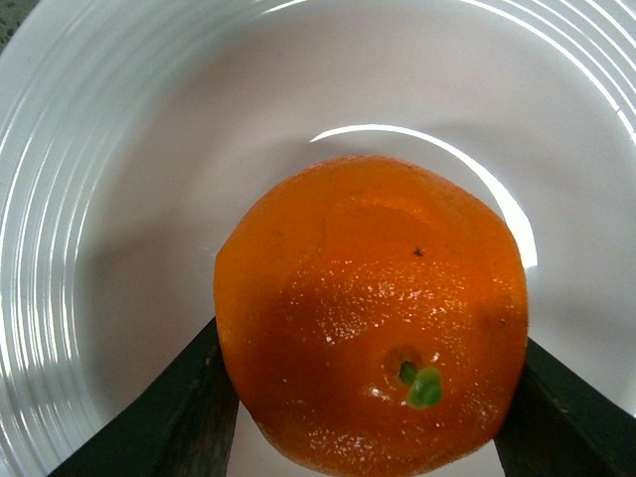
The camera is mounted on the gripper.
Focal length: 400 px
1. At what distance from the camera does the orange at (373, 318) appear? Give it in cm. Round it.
7
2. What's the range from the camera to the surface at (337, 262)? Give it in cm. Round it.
7
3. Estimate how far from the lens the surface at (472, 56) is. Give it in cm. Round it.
11
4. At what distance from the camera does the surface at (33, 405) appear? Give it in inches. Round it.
4
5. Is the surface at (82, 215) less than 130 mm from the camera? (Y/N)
Y
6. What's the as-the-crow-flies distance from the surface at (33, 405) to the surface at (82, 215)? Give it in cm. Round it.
5
